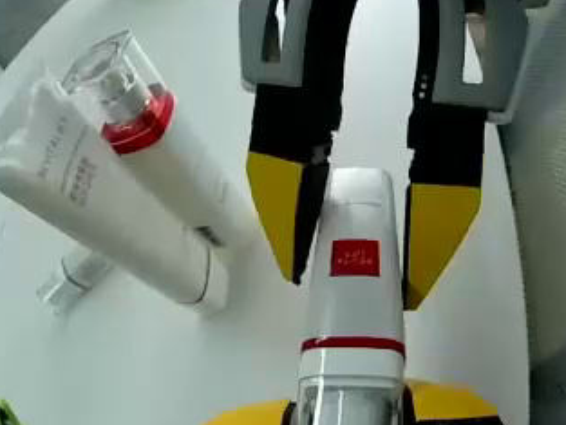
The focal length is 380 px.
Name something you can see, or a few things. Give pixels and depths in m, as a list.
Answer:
- white table (125, 375): 0.252 m
- white bottle (355, 295): 0.106 m
- red-collared bottle (134, 113): 0.176 m
- white tube (91, 203): 0.151 m

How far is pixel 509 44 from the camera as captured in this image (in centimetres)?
8.3

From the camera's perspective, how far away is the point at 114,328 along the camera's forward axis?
27.7 cm

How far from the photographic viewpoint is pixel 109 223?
0.524 ft

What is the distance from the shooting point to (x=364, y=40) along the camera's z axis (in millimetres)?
368

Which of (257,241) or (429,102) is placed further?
(257,241)

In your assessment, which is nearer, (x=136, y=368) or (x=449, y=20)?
(x=449, y=20)

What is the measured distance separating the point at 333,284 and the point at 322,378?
0.032 metres

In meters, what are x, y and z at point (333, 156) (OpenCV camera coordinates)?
(0.039, -0.044, 0.295)

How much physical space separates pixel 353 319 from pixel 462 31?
0.085 m

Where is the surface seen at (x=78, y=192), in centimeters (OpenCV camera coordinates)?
(-8.6, -0.8, 14.5)

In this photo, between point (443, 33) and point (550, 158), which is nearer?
point (443, 33)

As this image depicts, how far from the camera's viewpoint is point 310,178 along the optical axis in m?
0.122

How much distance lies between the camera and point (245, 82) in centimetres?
11.9

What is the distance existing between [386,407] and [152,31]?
0.633m

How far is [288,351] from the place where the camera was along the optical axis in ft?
0.743

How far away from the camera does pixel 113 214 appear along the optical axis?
16.3cm

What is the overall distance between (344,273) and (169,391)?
0.189 meters
